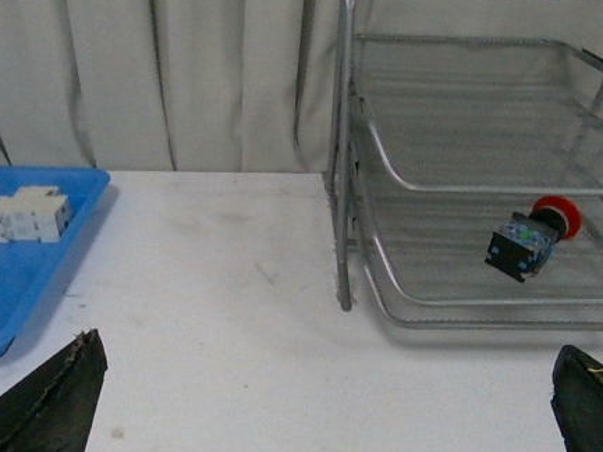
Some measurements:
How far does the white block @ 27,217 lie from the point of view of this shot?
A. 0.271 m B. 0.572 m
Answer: B
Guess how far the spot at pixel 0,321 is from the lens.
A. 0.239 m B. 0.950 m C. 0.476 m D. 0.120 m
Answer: C
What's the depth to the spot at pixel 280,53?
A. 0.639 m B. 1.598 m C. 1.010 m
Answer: A
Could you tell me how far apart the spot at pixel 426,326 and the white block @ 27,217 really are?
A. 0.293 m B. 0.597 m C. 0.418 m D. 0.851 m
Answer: C
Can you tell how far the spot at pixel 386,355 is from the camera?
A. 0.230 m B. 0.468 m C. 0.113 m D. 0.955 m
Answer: B
